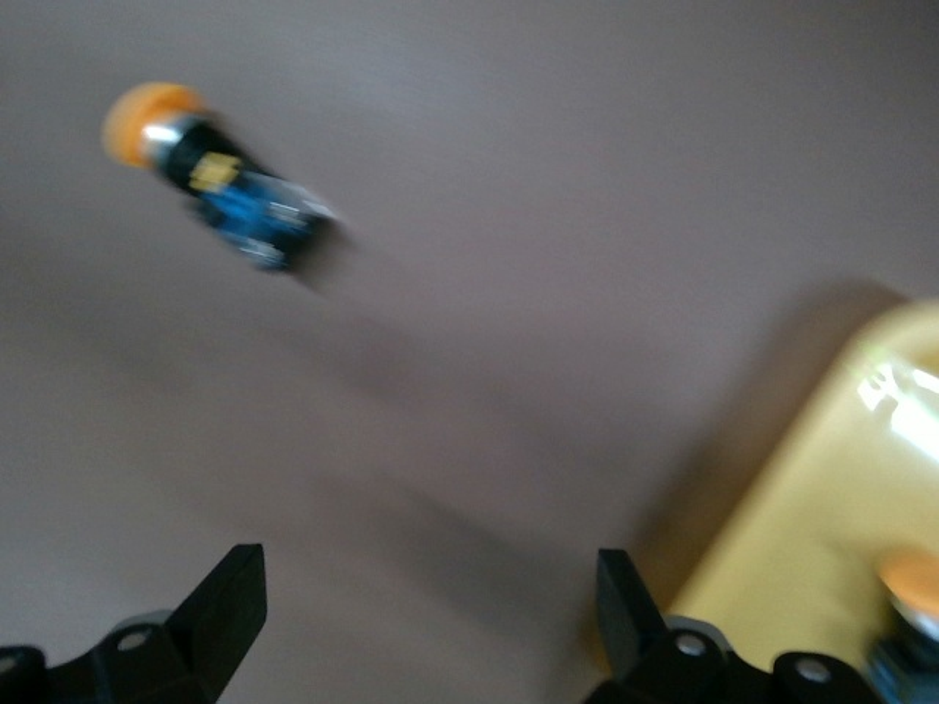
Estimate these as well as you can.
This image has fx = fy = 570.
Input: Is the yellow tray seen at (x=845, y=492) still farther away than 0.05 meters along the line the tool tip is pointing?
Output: yes
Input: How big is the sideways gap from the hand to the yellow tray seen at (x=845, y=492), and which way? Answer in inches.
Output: 7.0 inches to the right
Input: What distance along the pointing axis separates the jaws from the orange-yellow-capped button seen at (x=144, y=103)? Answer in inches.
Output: about 2.8 inches
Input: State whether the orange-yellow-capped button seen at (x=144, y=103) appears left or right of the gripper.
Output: left
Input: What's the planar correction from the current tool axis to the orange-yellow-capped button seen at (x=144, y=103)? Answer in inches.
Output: 4.5 inches to the left / 5.9 inches up
